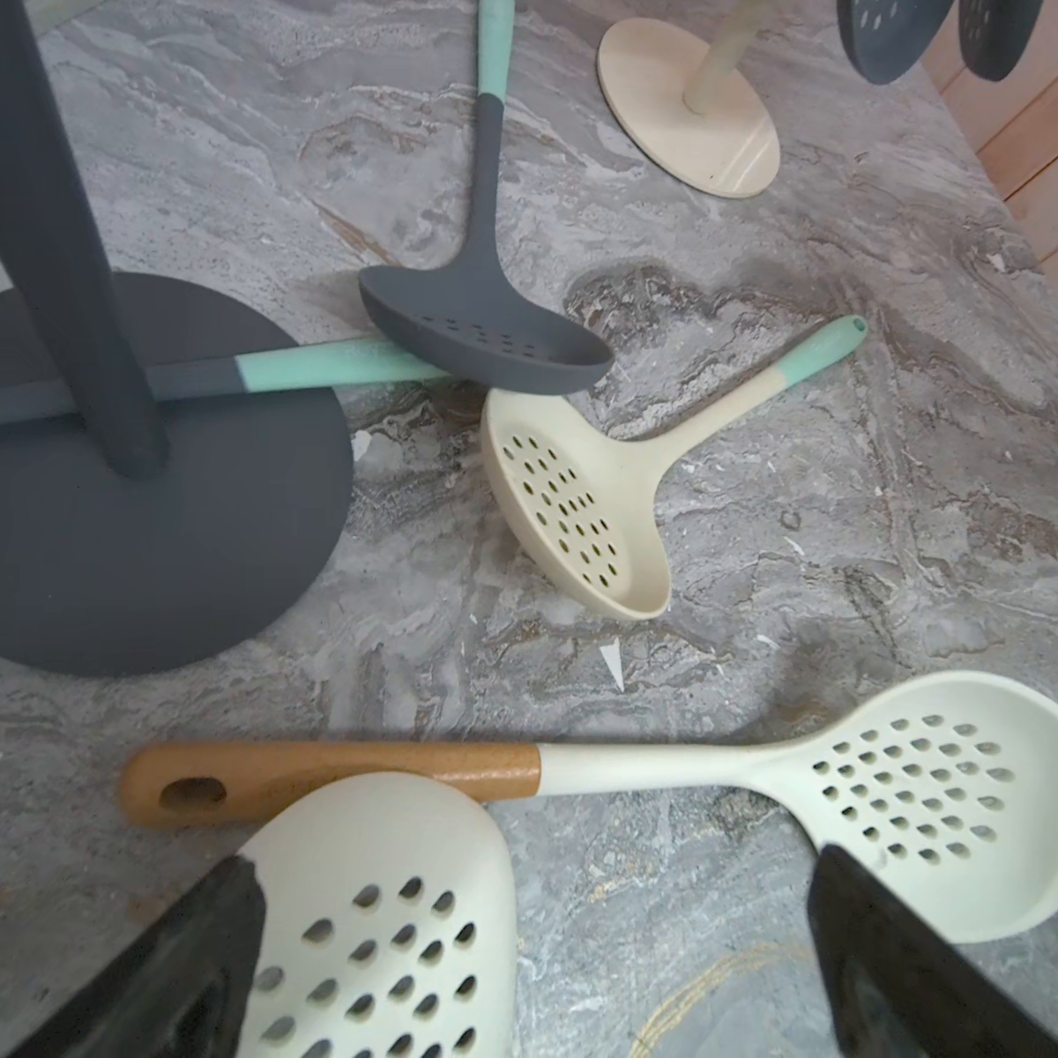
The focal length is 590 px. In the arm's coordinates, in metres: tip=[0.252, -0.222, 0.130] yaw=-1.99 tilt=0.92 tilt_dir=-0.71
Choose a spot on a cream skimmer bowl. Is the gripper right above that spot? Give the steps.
Cream skimmer bowl: pixel (383, 918)
Where the gripper would land: (431, 847)
Error right in the image: about -0.012 m
Error up in the image: about -0.015 m
Image right, in the arm's axes = (cos(yaw), sin(yaw)) = (cos(-1.99), sin(-1.99)) = (-0.407, -0.913)
Image up, in the arm's axes = (-sin(yaw), cos(yaw)) = (0.913, -0.407)
Move = error right * image right + error up * image up = -0.012 * (-0.407, -0.913) + (-0.015) * (0.913, -0.407) = (-0.009, 0.017) m
Target = tip + move = (0.252, -0.222) + (-0.009, 0.017) = (0.243, -0.205) m
Length of the move = sqrt((-0.009)^2 + 0.017^2) = 0.019 m
Lined up (within 0.02 m)? 0.019 < 0.02, so yes
